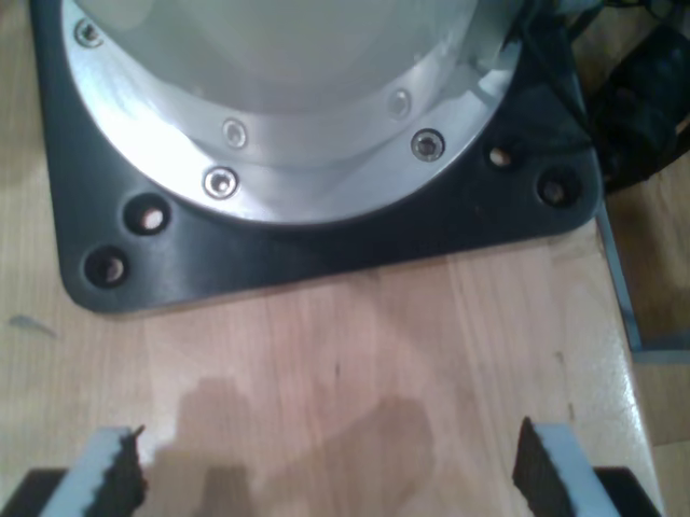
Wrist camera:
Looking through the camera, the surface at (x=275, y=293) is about 7.0 inches away.
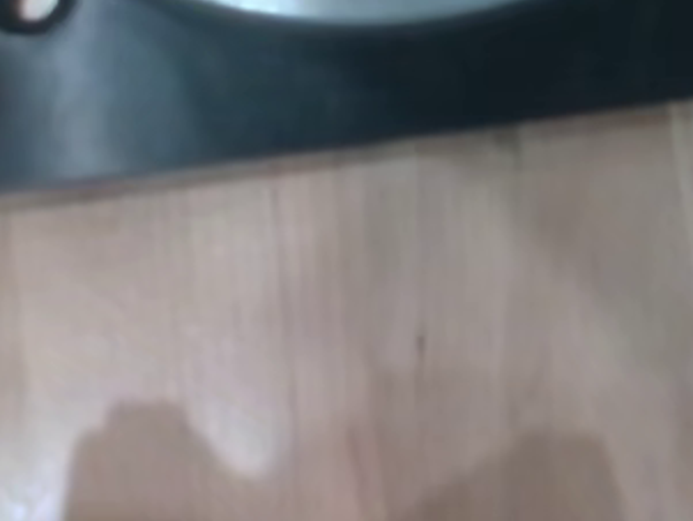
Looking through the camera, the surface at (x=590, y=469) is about 6.8 inches away.
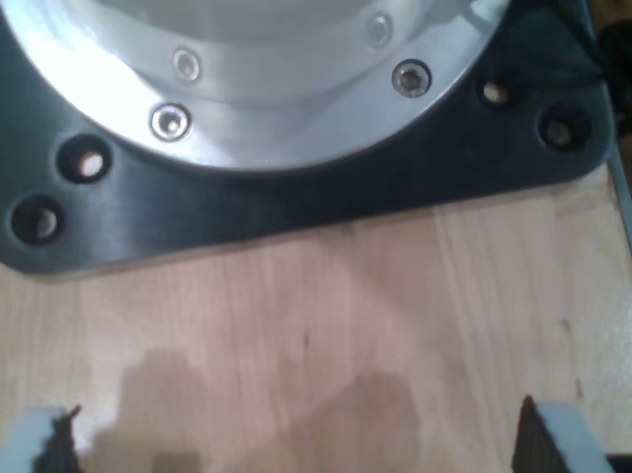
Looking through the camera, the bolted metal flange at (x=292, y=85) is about 6.3 inches away.
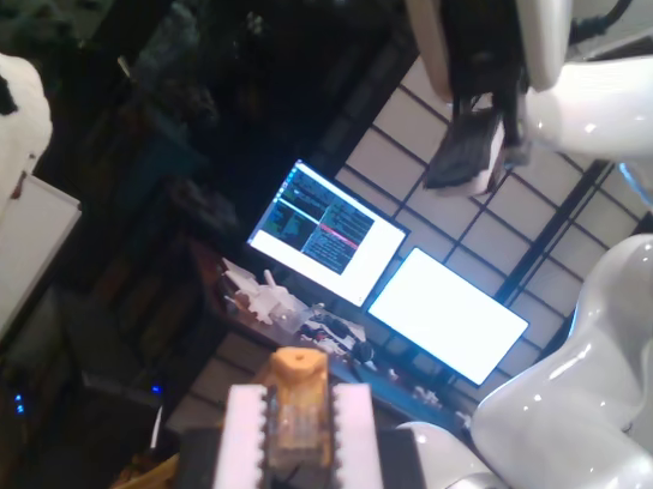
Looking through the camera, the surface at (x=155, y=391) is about 70.5 inches away.
